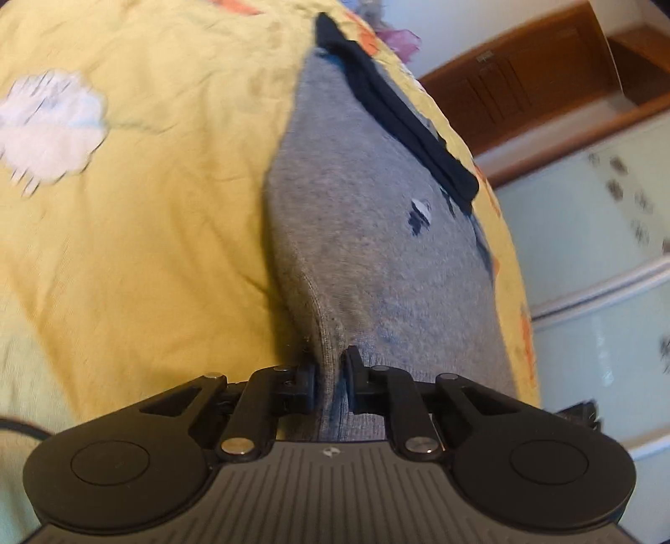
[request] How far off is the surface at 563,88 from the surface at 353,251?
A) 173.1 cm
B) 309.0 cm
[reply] B) 309.0 cm
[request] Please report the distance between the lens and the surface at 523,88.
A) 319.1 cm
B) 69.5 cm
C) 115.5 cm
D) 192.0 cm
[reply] D) 192.0 cm
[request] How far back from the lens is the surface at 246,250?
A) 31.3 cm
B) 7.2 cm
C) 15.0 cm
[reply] C) 15.0 cm
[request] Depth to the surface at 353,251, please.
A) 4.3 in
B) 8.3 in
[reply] B) 8.3 in
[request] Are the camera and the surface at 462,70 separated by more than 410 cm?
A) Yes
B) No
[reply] B) No
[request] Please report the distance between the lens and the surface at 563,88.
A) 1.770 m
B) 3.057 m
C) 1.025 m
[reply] A) 1.770 m
